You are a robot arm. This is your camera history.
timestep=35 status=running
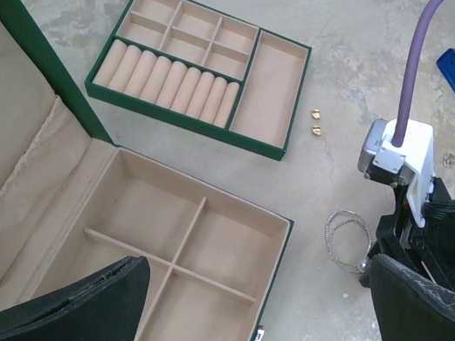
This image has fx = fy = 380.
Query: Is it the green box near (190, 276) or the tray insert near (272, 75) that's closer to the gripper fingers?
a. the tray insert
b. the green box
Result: b.
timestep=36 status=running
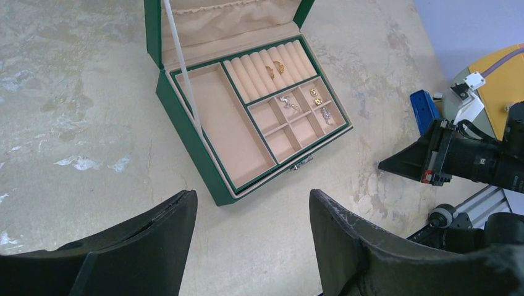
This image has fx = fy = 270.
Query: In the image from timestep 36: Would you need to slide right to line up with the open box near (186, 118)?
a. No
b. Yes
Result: a.
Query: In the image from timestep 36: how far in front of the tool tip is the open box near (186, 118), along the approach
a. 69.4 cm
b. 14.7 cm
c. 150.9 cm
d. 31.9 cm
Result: b.
